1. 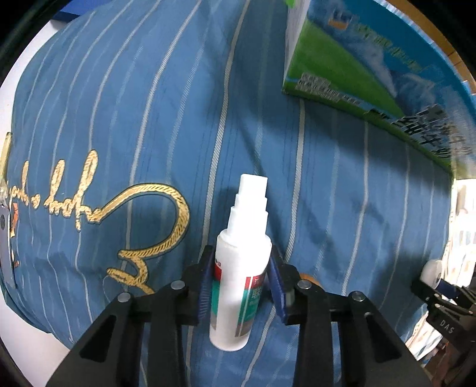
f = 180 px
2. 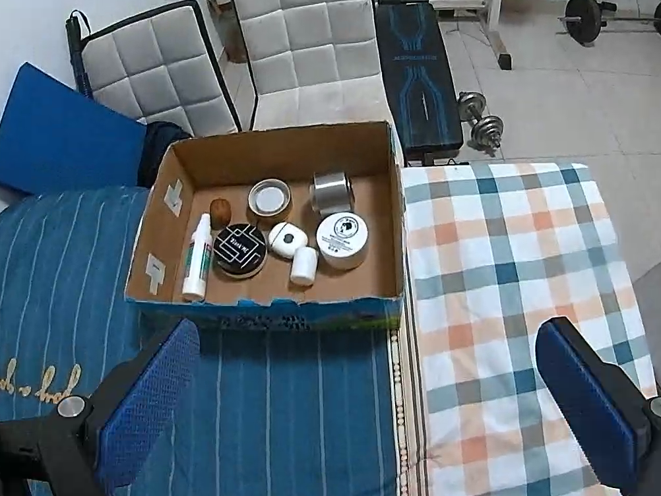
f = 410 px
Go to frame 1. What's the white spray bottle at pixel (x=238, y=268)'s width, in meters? 0.028 m
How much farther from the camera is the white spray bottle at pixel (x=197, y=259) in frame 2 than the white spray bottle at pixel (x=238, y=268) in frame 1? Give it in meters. 0.426 m
